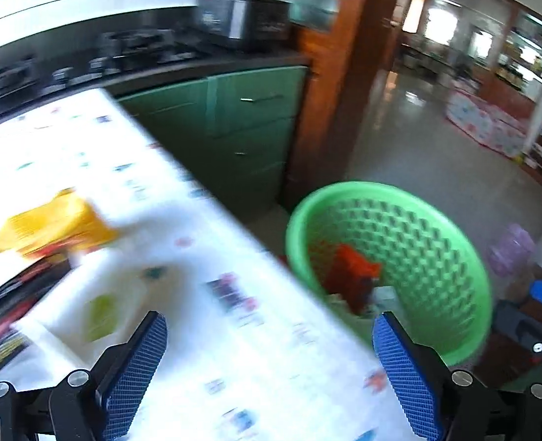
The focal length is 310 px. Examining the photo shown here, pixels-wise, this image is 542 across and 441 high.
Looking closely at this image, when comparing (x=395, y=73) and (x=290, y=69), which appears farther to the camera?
(x=395, y=73)

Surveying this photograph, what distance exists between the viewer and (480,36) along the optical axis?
128.56 inches

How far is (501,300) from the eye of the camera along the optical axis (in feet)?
4.144

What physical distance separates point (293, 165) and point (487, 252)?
134.7cm

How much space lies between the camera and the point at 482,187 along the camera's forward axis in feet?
7.098

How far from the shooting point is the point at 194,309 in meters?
0.229

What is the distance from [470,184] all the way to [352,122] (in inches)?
63.36

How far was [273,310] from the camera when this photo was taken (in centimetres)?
24.0

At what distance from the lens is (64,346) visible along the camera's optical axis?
0.127m

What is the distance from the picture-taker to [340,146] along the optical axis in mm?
1276

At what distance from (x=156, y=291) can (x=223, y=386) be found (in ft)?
0.314

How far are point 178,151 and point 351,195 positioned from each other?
0.618 m

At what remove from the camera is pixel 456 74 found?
3.959m

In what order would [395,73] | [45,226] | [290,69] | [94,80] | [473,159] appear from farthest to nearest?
[395,73] > [473,159] > [290,69] > [94,80] > [45,226]

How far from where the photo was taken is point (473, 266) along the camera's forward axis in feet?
1.152

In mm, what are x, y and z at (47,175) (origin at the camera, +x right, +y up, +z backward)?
(-289, 62, -315)

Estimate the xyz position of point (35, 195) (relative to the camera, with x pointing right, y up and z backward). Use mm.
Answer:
(-283, 33, -287)

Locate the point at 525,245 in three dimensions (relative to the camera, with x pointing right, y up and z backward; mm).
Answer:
(1440, -120, -1278)

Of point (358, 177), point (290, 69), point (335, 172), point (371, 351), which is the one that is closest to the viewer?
point (371, 351)

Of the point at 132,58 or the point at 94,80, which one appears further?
the point at 132,58

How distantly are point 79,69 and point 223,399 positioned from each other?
0.899 metres

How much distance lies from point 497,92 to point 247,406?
4.948m

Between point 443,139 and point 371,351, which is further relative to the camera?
point 443,139
